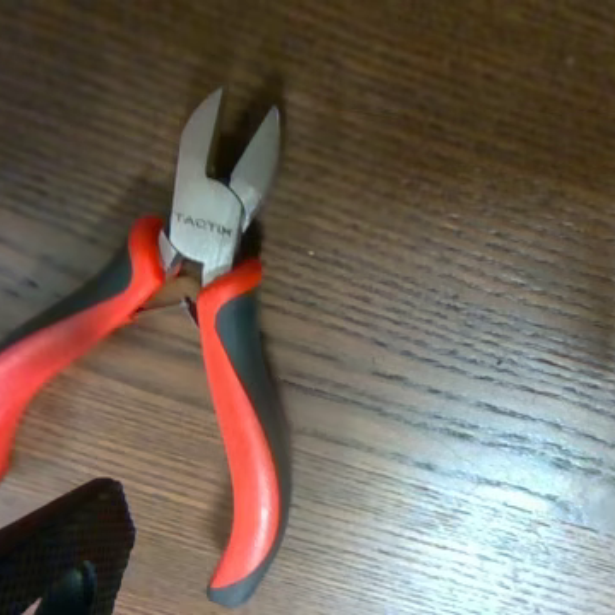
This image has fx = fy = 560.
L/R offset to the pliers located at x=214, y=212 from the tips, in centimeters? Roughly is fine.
3cm left.
